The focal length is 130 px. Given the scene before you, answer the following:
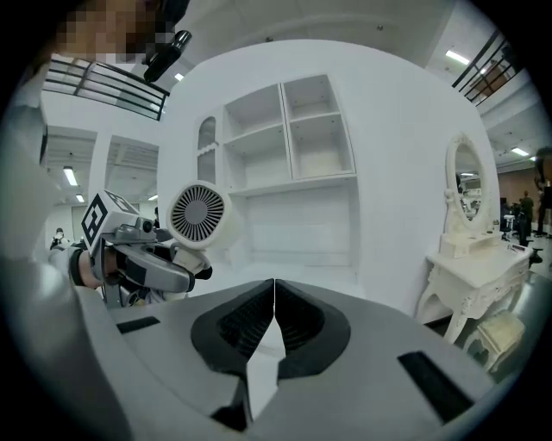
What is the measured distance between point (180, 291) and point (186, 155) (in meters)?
1.67

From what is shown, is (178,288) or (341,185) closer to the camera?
(178,288)

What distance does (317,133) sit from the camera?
0.68m

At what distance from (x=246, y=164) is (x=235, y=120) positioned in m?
0.37

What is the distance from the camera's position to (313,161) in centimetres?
78.0

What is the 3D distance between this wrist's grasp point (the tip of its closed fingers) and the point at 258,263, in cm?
86.8

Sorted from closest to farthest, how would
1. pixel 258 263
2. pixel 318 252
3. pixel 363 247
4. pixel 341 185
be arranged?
pixel 363 247
pixel 341 185
pixel 318 252
pixel 258 263

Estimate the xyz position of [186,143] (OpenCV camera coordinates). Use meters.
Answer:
(-1.038, -0.893, 1.244)

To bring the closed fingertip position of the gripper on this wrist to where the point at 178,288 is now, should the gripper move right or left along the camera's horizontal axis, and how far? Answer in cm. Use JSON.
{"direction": "left", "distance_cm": 9.4}

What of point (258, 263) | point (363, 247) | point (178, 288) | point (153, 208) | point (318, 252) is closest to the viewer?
point (178, 288)

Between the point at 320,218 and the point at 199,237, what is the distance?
76.8 cm

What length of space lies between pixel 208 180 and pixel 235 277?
0.64 metres

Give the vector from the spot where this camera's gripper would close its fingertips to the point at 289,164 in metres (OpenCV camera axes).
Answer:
(0.079, -0.312, 0.492)

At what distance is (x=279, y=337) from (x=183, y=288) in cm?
37.4

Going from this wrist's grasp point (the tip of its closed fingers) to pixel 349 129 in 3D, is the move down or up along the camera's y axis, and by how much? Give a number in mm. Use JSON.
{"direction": "up", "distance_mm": 483}

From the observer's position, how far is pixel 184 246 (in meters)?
0.14

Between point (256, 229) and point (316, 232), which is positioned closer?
point (316, 232)

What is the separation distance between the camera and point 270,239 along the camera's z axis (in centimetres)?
92.9

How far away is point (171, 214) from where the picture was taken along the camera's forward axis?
124mm

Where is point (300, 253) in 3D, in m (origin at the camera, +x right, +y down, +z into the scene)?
(0.177, 0.238, 0.855)

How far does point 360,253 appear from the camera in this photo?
549 millimetres

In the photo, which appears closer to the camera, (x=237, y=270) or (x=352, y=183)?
(x=352, y=183)

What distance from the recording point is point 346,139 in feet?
1.63

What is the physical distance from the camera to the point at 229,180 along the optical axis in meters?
0.79

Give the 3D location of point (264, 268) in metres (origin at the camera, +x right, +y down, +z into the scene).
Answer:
(-0.068, 0.336, 0.845)

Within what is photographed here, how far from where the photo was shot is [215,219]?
0.13 meters

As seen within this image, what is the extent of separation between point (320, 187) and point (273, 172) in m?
0.33
